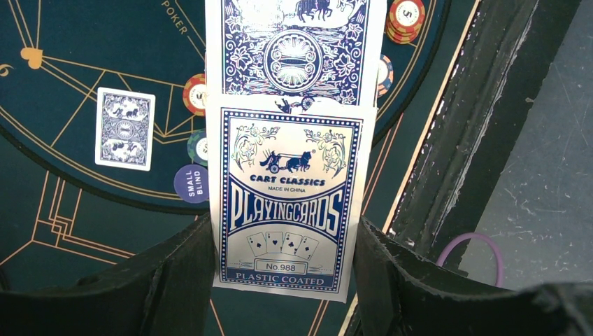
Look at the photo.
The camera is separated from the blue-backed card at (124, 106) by 0.340 m.
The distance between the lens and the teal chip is 0.344 m.
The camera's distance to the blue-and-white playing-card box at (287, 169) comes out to 0.120 m.
